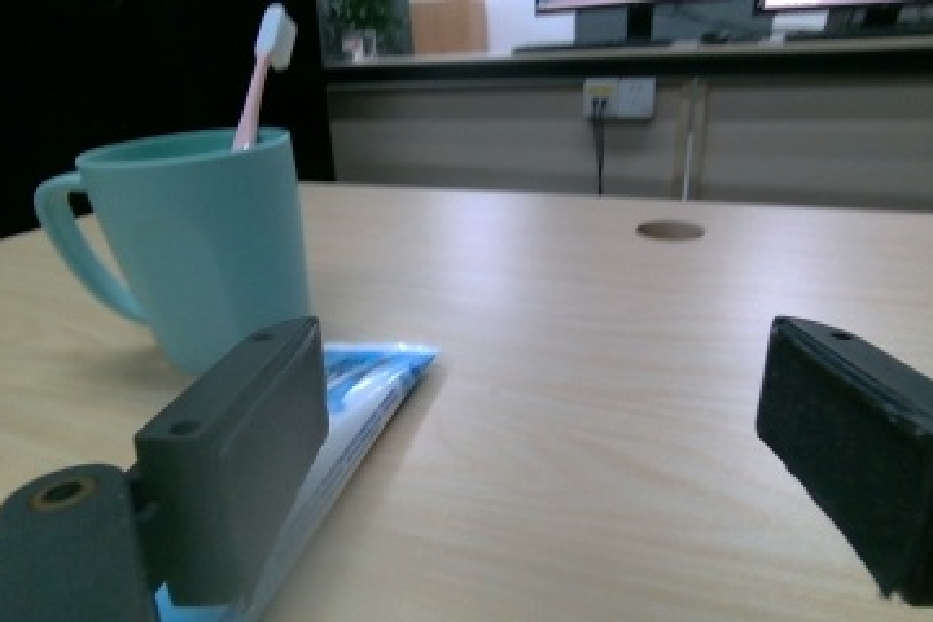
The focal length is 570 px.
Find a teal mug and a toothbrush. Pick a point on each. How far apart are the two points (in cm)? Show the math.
Teal mug: pixel (195, 200), depth ≈ 22.0 cm
Toothbrush: pixel (276, 40), depth ≈ 28.6 cm
Difference in the image plane ≈ 9.5 cm
Depth difference = 28.6 - 22.0 = 6.6 cm
Distance = sqrt(difference in the image plane^2 + depth difference^2) = sqrt(9.5^2 + 6.6^2) = 11.6 cm
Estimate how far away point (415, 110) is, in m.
1.56
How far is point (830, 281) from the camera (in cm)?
32.2
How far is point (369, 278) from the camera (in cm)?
36.2
